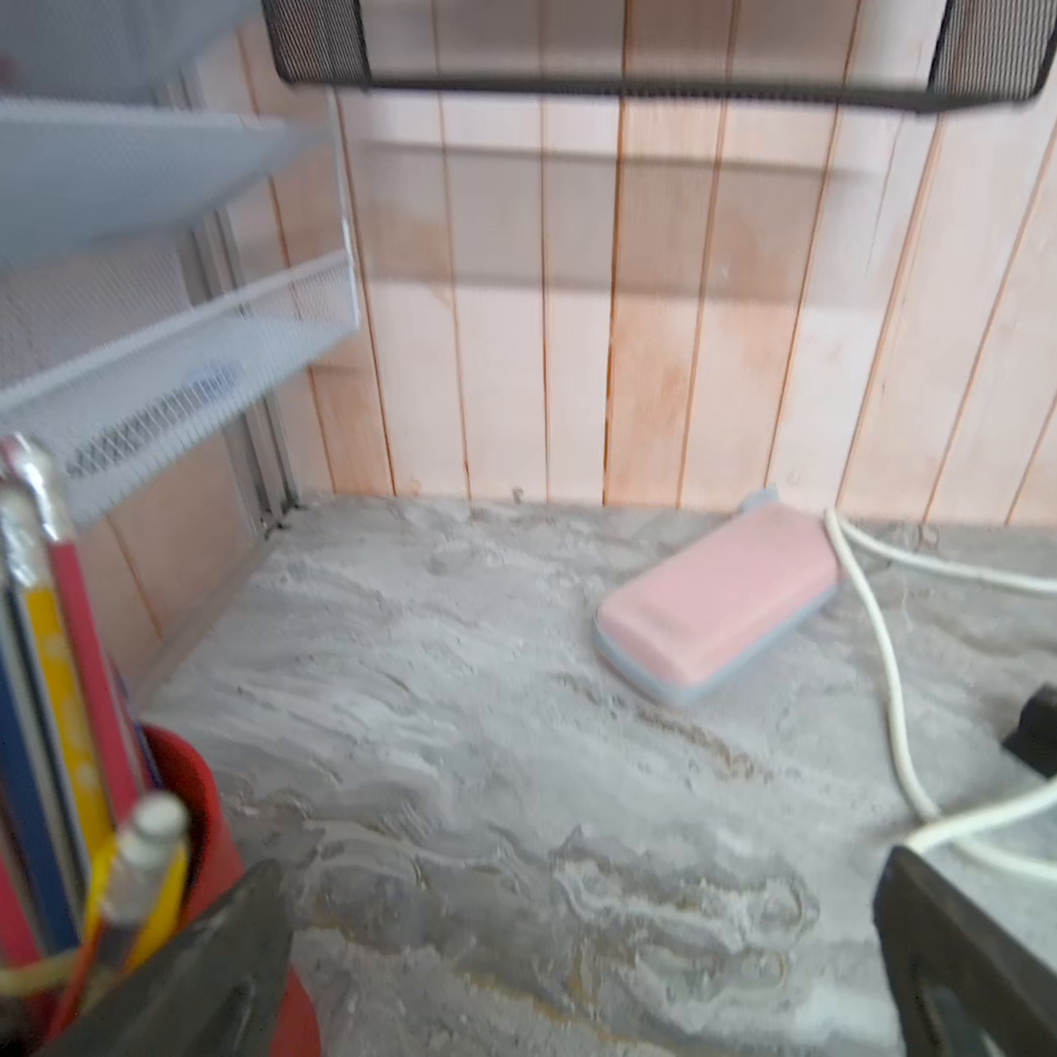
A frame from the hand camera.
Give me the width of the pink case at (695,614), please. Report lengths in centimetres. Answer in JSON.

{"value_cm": 6.7}

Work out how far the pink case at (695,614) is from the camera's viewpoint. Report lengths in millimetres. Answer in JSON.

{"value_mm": 306}

